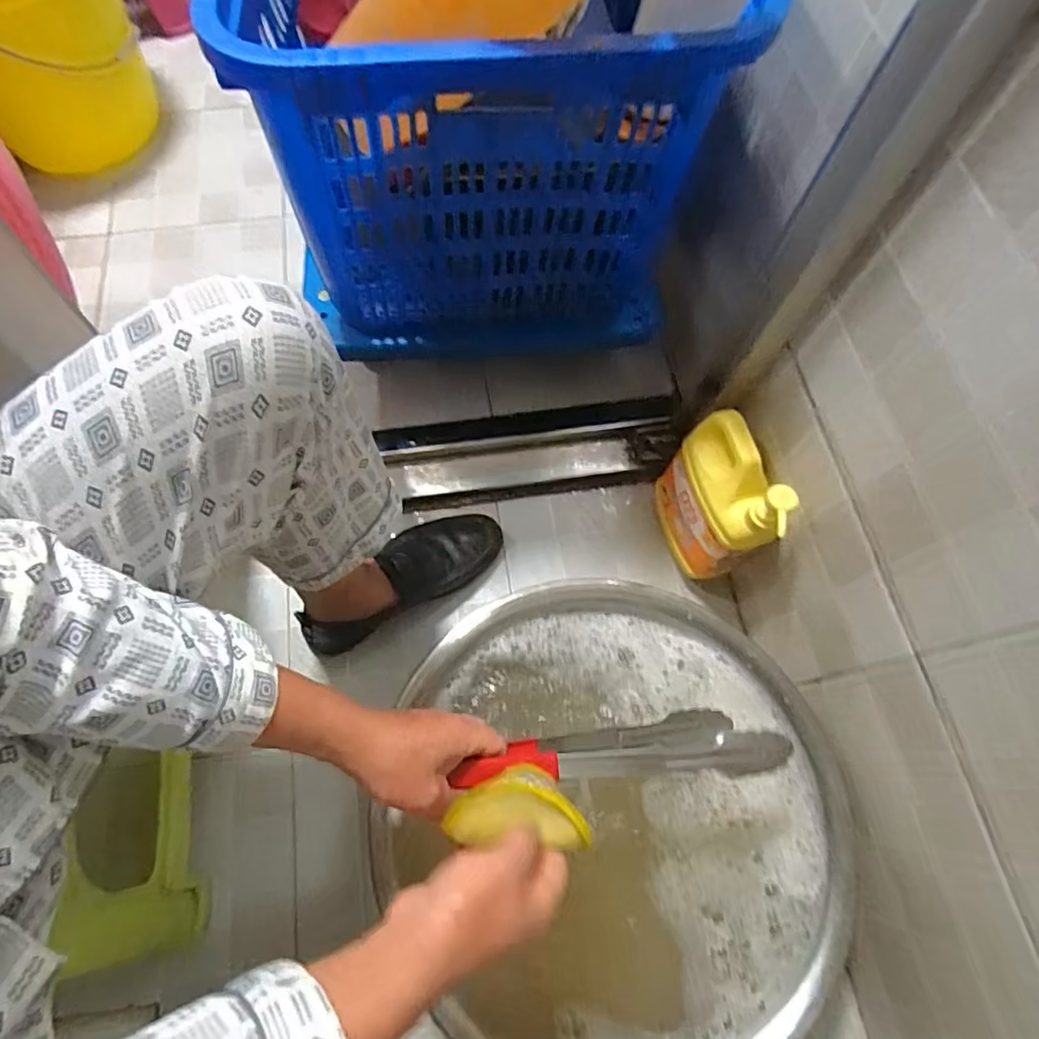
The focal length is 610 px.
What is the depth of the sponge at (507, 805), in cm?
45.9
